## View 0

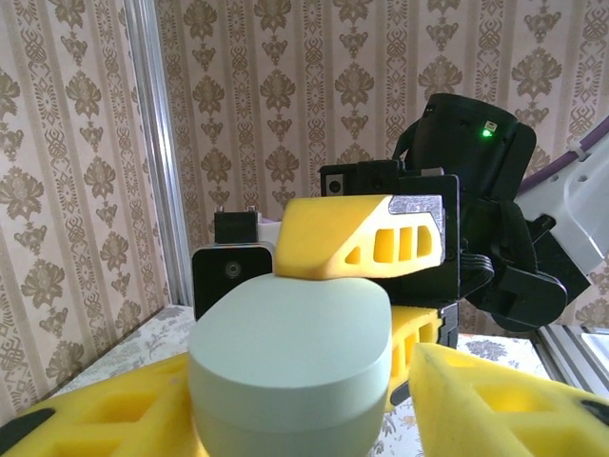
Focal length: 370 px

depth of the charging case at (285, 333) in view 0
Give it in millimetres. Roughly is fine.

69 millimeters, roughly.

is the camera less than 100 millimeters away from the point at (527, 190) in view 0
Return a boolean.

false

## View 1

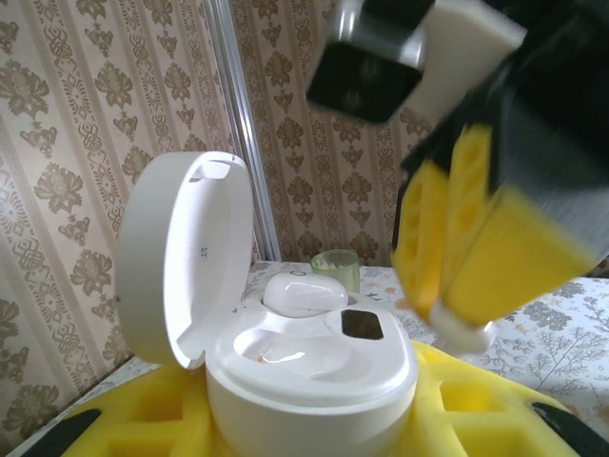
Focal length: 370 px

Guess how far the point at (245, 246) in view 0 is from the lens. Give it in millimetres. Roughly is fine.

The depth is 186 millimeters.

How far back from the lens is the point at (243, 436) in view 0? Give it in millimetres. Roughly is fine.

Roughly 58 millimeters.

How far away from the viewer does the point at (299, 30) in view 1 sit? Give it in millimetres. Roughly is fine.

About 743 millimeters.

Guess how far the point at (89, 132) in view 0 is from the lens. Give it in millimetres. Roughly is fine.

Around 614 millimeters.

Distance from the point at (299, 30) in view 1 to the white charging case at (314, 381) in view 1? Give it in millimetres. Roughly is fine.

Looks like 806 millimeters.

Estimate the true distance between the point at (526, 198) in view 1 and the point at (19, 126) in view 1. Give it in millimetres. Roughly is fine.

605 millimeters

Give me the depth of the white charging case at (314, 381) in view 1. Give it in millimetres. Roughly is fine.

Depth: 57 millimeters.

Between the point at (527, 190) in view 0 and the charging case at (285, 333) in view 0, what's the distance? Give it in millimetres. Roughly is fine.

Approximately 263 millimeters.

